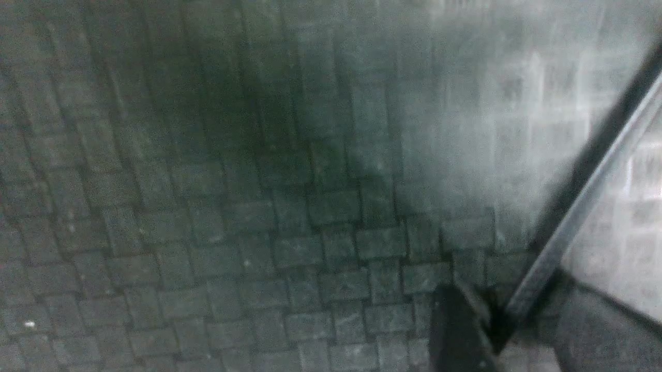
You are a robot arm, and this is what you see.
Which is further into the scene, the point at (72, 293) or the point at (298, 18)?
Answer: the point at (72, 293)
Tell me the distance from the viewpoint to the point at (413, 312). (in millimeters)
Answer: 122 mm
How far back from the lens is the point at (231, 309) (millimeters)?
Answer: 123 mm
So how far away from us is the point at (515, 123) in this picture (millimeters)?
Answer: 108 mm
